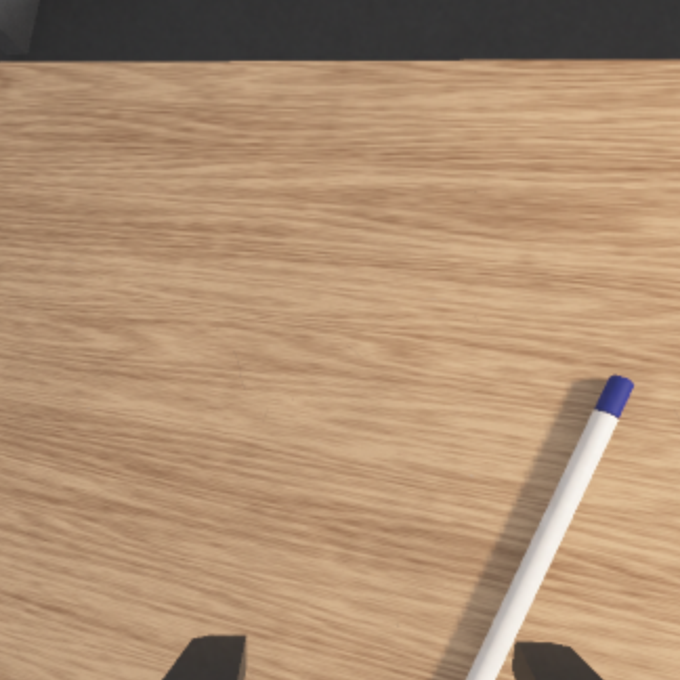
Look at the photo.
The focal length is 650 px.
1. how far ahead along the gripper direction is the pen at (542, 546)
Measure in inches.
It's 5.2 inches.
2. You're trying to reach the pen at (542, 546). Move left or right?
I'd say right.
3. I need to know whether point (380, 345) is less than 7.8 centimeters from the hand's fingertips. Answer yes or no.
no
